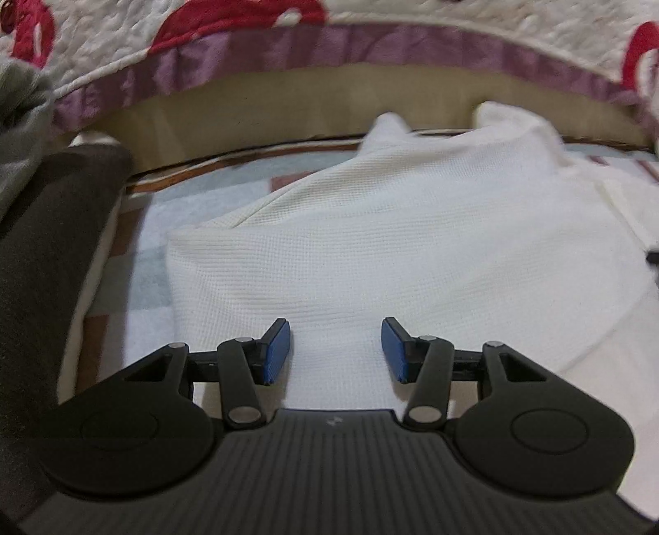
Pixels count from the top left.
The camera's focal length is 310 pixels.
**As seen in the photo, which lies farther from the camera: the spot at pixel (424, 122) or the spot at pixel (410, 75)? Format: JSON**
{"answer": "spot at pixel (424, 122)"}

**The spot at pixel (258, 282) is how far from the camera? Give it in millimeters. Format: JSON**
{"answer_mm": 182}

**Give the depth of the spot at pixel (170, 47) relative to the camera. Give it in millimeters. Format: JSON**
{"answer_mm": 212}

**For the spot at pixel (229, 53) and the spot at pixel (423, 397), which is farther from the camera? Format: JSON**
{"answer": "spot at pixel (229, 53)"}

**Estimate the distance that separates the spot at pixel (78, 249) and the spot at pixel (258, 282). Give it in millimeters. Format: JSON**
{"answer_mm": 133}

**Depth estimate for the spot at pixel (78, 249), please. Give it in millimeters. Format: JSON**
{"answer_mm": 159}

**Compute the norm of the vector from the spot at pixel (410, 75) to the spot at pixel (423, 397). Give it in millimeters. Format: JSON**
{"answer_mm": 321}

